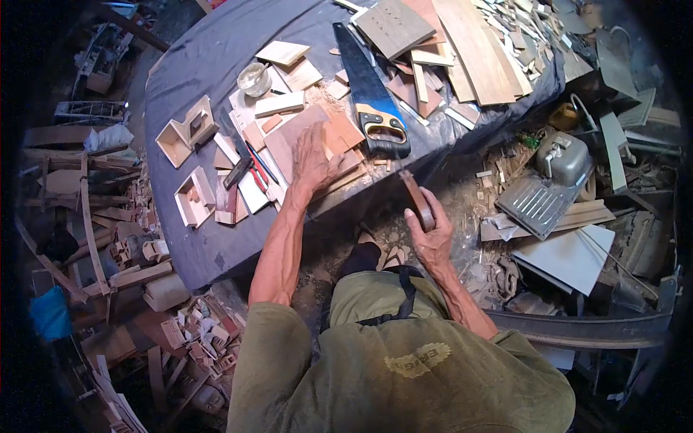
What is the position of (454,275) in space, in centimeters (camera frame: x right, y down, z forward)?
(18.1, 11.0, 36.2)

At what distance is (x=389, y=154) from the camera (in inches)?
19.82

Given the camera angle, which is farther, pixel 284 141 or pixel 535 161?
pixel 535 161

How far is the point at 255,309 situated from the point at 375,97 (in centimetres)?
52.6

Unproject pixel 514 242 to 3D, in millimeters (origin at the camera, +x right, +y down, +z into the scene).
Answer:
(1023, 177, 1139)

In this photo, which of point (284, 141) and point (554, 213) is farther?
point (554, 213)

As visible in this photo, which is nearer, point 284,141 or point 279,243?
point 279,243

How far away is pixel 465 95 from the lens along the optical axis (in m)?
0.475

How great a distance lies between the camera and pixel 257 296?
11.72 inches

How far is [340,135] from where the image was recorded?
0.465 m

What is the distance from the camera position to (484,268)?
1247 millimetres

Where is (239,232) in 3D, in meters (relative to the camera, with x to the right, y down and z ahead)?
(-0.310, 0.047, 0.542)

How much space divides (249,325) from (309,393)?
129 mm

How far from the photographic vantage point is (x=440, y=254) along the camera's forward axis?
0.351m

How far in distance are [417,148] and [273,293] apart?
0.443m

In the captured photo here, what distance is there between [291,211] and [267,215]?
20.1 cm

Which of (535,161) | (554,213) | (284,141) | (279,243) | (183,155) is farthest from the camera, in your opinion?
(535,161)

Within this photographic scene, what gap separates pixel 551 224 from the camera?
2.736 ft

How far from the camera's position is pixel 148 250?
4.262 ft

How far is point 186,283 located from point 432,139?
0.904 meters

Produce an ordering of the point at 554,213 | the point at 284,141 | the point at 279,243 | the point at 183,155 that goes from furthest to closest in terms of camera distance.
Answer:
the point at 554,213 > the point at 183,155 > the point at 284,141 > the point at 279,243

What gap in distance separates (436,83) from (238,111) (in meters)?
0.549

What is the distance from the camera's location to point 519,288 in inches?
51.09
